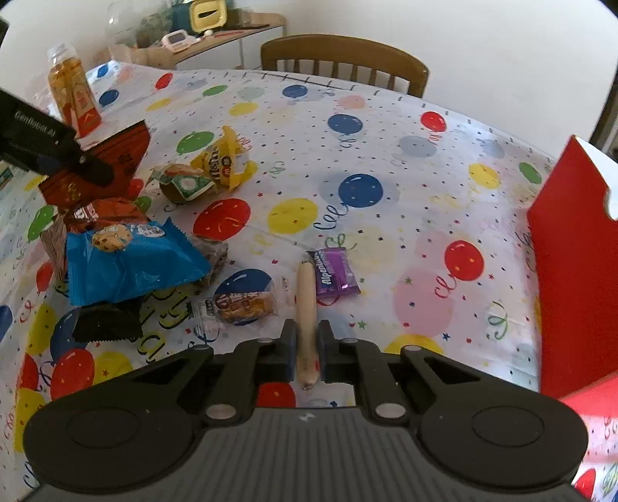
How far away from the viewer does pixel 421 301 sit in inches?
7.15

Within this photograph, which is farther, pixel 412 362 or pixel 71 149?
pixel 71 149

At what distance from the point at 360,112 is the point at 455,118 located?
0.509 feet

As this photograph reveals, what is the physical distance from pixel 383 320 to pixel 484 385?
0.378 feet

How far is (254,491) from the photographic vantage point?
0.034 m

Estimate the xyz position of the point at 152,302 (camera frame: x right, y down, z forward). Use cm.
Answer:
(-10.6, 3.1, 17.9)

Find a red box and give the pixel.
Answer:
[571,278]

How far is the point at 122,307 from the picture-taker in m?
0.143

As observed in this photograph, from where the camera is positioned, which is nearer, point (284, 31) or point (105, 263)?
point (105, 263)

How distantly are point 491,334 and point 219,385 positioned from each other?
179 millimetres

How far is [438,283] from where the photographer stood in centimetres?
19.0

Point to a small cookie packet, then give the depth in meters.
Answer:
(240, 304), 0.168 meters

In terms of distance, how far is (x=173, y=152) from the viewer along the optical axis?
0.952 feet

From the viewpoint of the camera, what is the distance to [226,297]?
0.557ft

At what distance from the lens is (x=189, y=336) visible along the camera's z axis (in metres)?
0.166

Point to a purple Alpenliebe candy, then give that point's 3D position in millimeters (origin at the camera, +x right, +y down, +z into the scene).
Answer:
(334, 272), at (19, 10, 190)

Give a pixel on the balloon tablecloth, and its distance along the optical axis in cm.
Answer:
(386, 134), 31.0 cm

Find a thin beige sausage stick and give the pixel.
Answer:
(305, 289)

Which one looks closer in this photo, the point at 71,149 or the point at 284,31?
the point at 71,149

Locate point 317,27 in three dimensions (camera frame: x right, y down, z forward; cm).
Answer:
(4.3, -86.0, 82.4)

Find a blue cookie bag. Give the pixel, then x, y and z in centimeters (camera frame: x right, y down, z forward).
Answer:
[127,263], at (-9.6, 0.3, 13.5)

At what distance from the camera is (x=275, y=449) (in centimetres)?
4.5

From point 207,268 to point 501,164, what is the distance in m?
0.353
